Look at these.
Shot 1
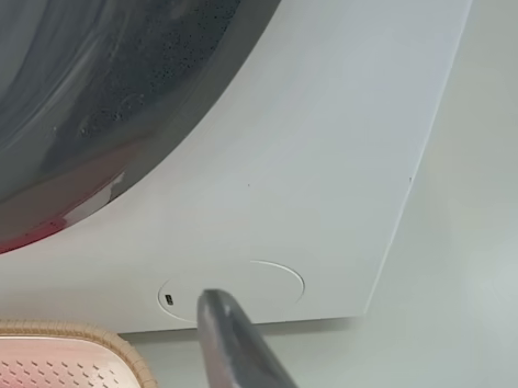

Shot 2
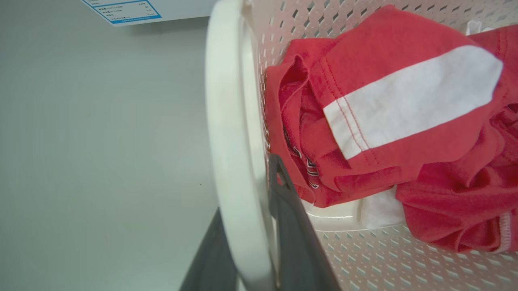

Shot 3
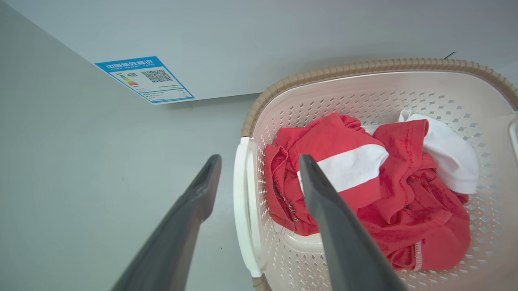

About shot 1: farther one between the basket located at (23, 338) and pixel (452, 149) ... Pixel (452, 149).
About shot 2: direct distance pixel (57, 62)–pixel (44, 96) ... 0.045 meters.
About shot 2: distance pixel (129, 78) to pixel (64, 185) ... 0.153 meters.
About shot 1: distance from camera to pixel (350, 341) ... 0.509 meters.
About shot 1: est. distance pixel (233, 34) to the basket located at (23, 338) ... 0.235 meters.
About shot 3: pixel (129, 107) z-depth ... 0.349 meters.
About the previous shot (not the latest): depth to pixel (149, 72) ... 0.233 meters.
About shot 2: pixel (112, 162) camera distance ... 0.231 meters.
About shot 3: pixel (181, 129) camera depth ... 0.342 meters.
